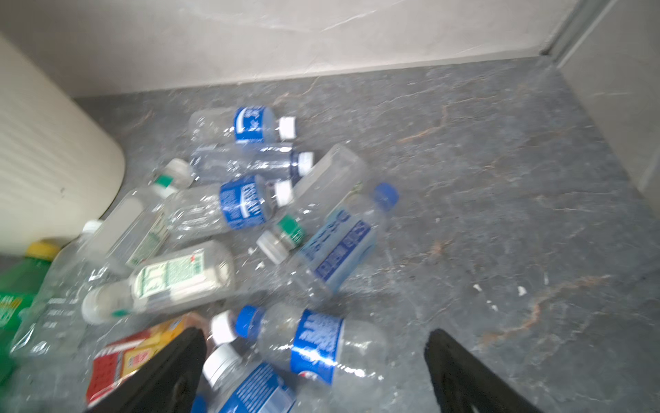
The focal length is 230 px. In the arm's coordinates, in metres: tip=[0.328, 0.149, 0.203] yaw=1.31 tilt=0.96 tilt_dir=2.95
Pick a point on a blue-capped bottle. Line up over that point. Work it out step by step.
Blue-capped bottle: pixel (333, 350)
Going straight down, the gripper lands at: (329, 337)
Offset right in the picture ~ 0.004 m
Offset up in the picture ~ -0.009 m
Picture right, in the arm's axes = (cos(yaw), sin(yaw)) = (cos(1.31), sin(1.31)) = (0.258, 0.966)
Picture up, in the arm's axes = (-sin(yaw), cos(yaw)) = (-0.966, 0.258)
Move = offset right * picture right + offset up * picture up = 0.004 * (0.258, 0.966) + (-0.009) * (-0.966, 0.258) = (0.010, 0.002) m
Goal = tip + move = (0.328, 0.149) + (0.010, 0.002) = (0.338, 0.151) m
Distance to move = sqrt(0.010**2 + 0.002**2) = 0.010 m
Lined up already (within 0.02 m)? 0.010 < 0.02, so yes
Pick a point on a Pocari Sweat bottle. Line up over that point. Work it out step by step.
Pocari Sweat bottle: pixel (223, 125)
Going straight down, the gripper lands at: (329, 337)
Offset right in the picture ~ -0.150 m
Offset up in the picture ~ 0.266 m
Picture right, in the arm's axes = (cos(yaw), sin(yaw)) = (cos(1.31), sin(1.31)) = (0.258, 0.966)
Picture up, in the arm's axes = (-sin(yaw), cos(yaw)) = (-0.966, 0.258)
Move = offset right * picture right + offset up * picture up = -0.150 * (0.258, 0.966) + 0.266 * (-0.966, 0.258) = (-0.296, -0.076) m
Goal = tip + move = (0.328, 0.149) + (-0.296, -0.076) = (0.032, 0.073) m
Distance to move = sqrt((-0.296)**2 + (-0.076)**2) = 0.306 m
Lined up already (within 0.02 m)? 0.306 >= 0.02, so no
